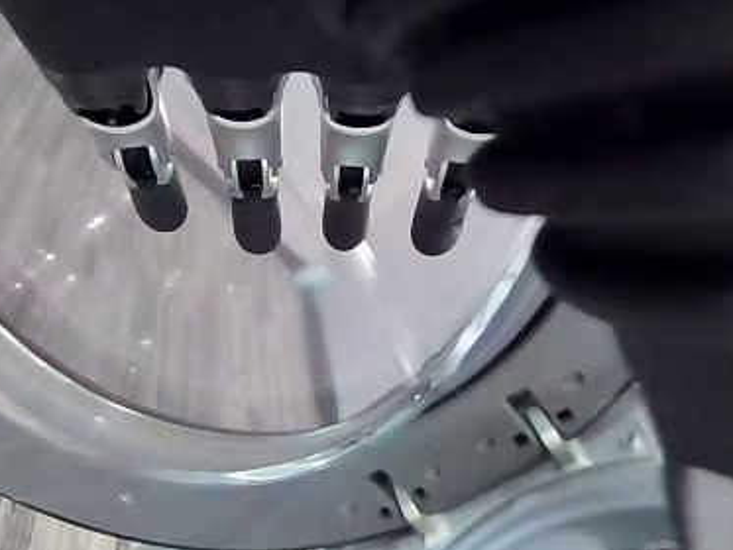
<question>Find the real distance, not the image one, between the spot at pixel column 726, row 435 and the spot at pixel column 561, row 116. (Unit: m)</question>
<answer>approx. 0.050 m</answer>
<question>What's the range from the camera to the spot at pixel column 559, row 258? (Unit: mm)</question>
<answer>approx. 76 mm</answer>
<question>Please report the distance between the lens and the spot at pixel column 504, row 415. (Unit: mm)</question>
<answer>approx. 311 mm</answer>
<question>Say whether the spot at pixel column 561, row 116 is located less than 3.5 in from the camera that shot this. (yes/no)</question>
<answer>yes</answer>
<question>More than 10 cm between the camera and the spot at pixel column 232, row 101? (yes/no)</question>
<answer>yes</answer>
